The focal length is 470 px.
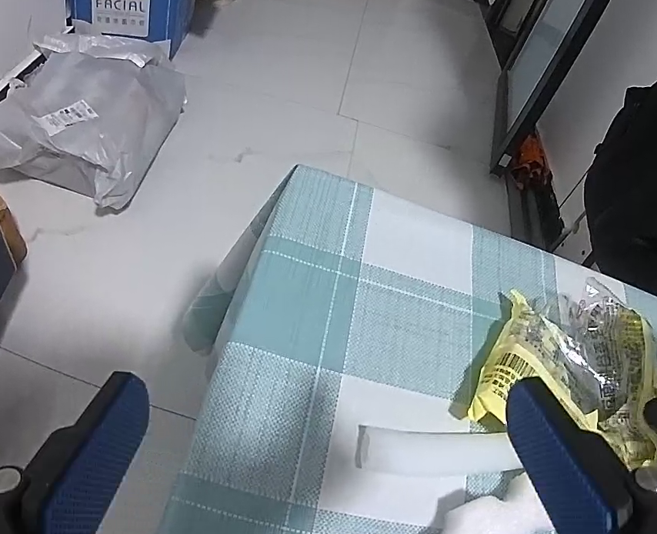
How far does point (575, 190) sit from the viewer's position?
875mm

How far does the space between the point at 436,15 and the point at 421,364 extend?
184.1 cm

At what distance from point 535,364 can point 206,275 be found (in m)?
0.58

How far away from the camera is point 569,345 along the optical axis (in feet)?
0.83

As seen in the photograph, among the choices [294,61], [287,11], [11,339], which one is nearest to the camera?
[11,339]

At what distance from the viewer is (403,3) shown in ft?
5.49

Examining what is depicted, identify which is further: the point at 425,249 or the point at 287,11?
the point at 287,11

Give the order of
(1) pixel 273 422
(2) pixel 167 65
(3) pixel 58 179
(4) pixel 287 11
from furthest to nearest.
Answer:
(4) pixel 287 11, (2) pixel 167 65, (3) pixel 58 179, (1) pixel 273 422

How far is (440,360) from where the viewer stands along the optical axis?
248 mm

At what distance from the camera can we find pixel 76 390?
22.19 inches

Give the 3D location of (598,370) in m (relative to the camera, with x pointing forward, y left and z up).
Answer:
(0.247, -0.162, -0.063)

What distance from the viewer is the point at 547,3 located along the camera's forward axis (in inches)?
45.93

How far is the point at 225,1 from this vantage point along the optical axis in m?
1.32

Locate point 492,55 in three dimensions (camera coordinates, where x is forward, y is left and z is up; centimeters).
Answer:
(157.4, -61.8, 78.6)

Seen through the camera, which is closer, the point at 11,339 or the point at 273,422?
the point at 273,422

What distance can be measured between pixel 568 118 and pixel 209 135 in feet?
2.64

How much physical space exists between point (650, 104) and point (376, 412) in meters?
0.60

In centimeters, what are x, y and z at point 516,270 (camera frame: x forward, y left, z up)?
(30.1, -12.6, -0.3)

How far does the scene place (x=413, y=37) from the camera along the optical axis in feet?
4.87

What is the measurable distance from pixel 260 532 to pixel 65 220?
704 millimetres

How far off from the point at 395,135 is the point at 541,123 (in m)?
0.40

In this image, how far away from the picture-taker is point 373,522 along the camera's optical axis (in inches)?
7.47

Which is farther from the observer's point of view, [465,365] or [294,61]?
[294,61]
